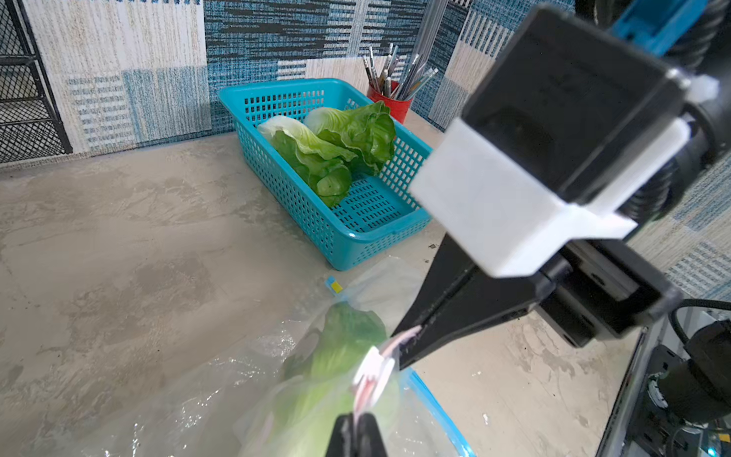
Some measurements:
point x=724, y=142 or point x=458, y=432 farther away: Point x=458, y=432.
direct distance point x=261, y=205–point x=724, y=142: 0.48m.
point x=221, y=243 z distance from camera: 0.44m.
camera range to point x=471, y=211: 0.08m.
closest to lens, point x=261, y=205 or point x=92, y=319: Point x=92, y=319.
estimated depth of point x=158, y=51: 0.50m.
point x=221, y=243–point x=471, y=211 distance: 0.42m.
